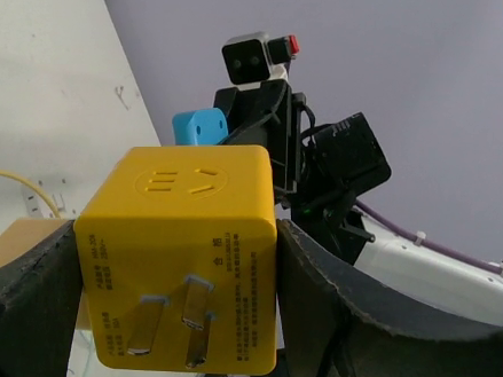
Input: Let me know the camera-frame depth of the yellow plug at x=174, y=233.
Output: 12.5 cm
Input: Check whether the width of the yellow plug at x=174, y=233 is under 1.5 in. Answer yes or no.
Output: No
